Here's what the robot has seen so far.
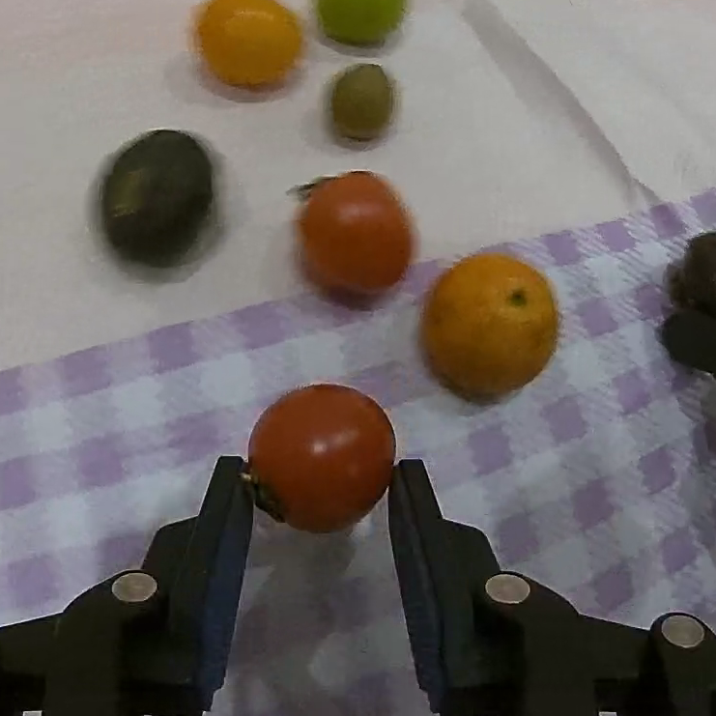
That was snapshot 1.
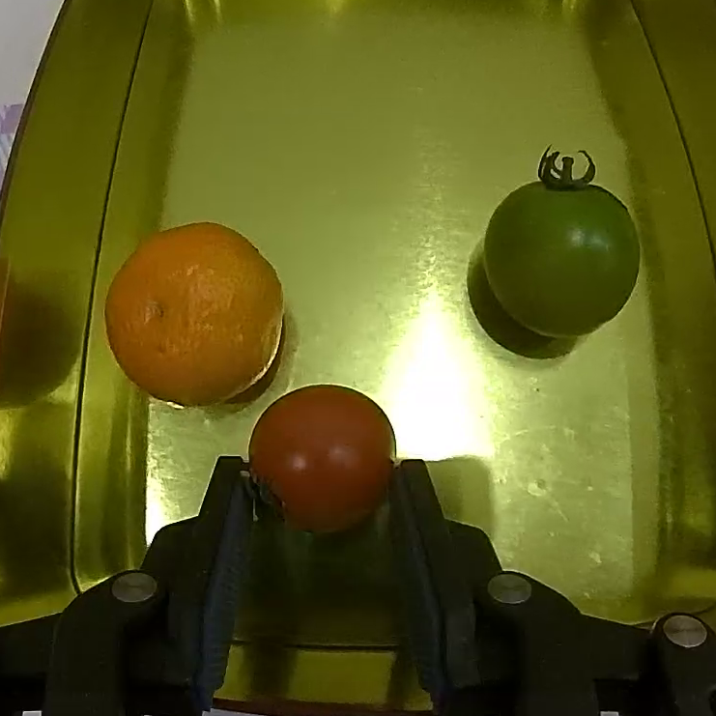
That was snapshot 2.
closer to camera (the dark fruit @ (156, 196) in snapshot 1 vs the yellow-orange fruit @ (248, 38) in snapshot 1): dark fruit
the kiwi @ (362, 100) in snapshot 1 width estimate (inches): 1
